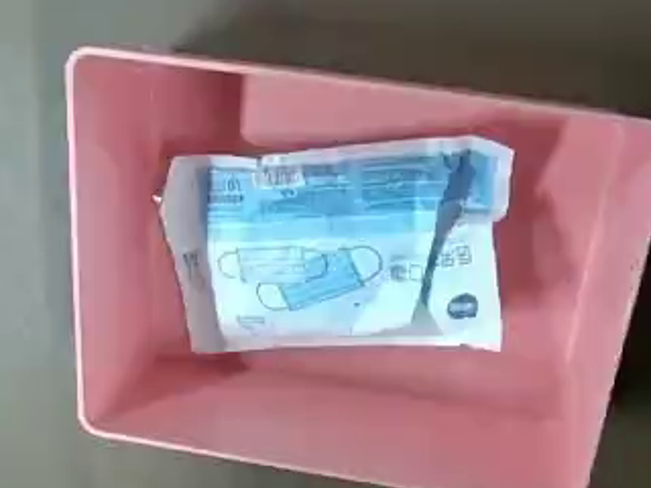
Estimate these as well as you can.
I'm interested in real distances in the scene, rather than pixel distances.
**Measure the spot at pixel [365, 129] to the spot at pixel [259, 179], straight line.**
3.0 in.

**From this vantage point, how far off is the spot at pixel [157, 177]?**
21.9 in.

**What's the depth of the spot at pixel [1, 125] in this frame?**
22.6 in.

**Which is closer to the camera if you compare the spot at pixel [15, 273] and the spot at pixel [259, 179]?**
The spot at pixel [259, 179].

